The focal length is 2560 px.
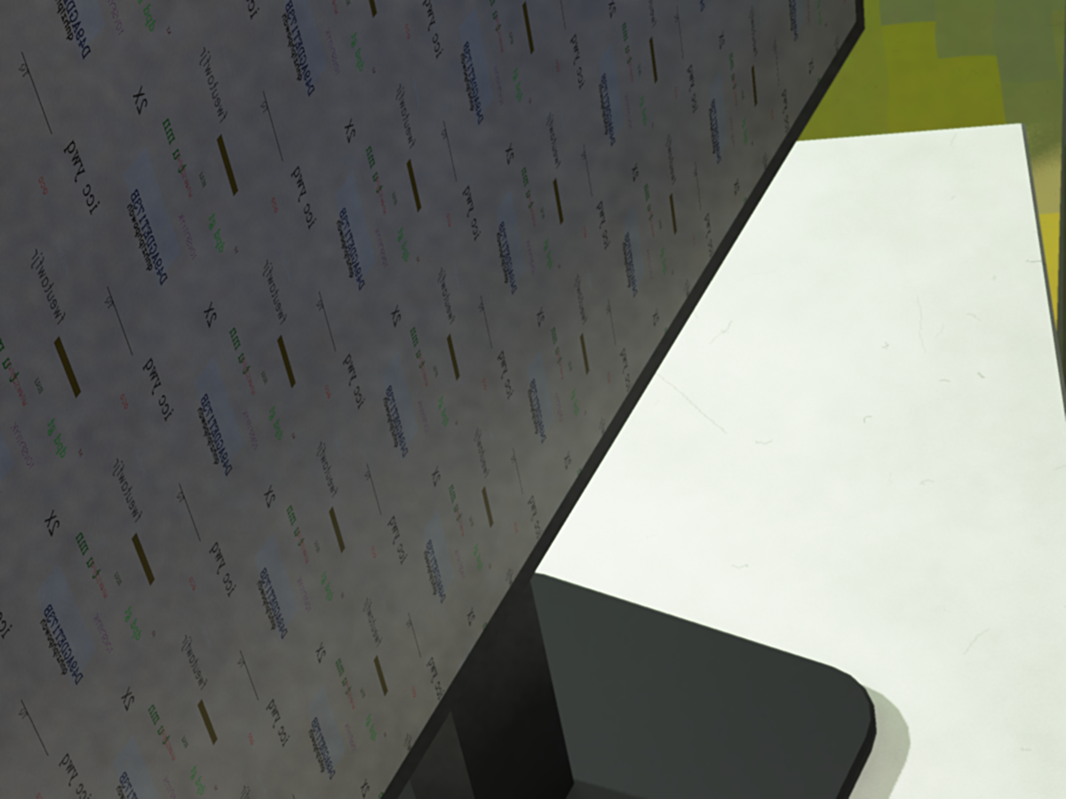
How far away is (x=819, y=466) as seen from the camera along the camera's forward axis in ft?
3.321

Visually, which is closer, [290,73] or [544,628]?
[290,73]

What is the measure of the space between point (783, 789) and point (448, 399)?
0.260 metres

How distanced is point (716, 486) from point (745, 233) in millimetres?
141

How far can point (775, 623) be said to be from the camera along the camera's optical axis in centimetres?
96.4

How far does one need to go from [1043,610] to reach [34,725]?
0.489 metres

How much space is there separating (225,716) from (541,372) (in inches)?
6.73

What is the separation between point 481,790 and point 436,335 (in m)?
0.204

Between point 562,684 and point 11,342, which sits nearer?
point 11,342

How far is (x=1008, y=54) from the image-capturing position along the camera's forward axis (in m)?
2.366

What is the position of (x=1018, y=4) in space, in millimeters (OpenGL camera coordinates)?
(457, 371, -2411)

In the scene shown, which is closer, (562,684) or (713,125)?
(713,125)

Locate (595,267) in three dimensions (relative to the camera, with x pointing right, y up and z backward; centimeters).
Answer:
(1.9, 4.0, -78.3)

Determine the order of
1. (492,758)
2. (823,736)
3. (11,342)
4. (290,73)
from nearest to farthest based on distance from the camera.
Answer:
(11,342), (290,73), (492,758), (823,736)

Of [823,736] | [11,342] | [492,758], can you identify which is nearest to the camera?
[11,342]

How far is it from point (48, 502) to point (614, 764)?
1.345 feet

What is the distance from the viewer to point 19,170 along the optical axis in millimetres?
507

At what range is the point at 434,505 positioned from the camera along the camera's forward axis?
724 millimetres

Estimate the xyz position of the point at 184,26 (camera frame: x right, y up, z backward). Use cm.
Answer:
(-7.4, 8.0, -54.6)

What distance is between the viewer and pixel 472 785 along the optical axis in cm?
83.0

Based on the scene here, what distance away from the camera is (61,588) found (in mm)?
561

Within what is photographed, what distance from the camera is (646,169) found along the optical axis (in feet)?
2.622

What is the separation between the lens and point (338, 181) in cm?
62.5
